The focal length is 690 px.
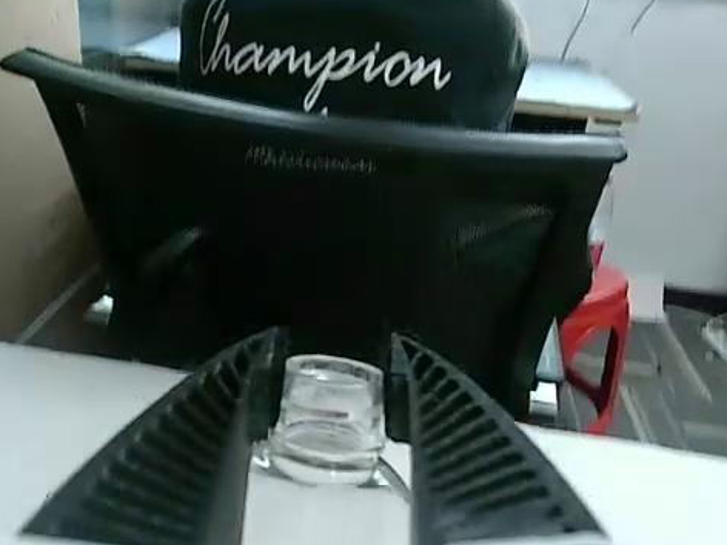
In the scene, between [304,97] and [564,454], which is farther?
[304,97]

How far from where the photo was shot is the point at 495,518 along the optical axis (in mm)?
88

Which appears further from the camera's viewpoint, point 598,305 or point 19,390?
point 598,305

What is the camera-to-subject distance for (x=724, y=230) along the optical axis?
209.7 cm

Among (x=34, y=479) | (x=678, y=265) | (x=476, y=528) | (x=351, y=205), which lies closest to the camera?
(x=476, y=528)

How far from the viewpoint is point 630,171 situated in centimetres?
208.0

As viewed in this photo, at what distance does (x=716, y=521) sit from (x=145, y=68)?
1456mm

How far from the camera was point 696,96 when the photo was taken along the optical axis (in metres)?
1.953

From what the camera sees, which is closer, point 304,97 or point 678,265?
point 304,97

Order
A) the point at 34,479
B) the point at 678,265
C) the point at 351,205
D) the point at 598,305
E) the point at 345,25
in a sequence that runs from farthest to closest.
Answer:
the point at 678,265 > the point at 598,305 > the point at 345,25 > the point at 351,205 > the point at 34,479

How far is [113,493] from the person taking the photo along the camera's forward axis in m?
0.088

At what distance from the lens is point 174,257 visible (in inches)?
26.41

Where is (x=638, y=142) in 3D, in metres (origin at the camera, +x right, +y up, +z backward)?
(0.805, 0.382, -2.038)

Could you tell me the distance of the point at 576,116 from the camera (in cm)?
147.8

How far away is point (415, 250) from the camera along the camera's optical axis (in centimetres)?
62.5

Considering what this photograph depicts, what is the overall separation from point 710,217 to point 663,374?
1.801 ft

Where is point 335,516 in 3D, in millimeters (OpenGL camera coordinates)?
(-16, -137, -396)

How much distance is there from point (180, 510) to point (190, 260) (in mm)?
610

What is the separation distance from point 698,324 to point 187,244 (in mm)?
1895

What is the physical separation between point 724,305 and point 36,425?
2200 millimetres

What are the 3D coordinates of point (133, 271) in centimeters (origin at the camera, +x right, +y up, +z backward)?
(-23.3, 0.1, -70.2)

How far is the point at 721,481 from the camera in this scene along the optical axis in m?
0.459

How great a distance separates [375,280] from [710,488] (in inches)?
12.44
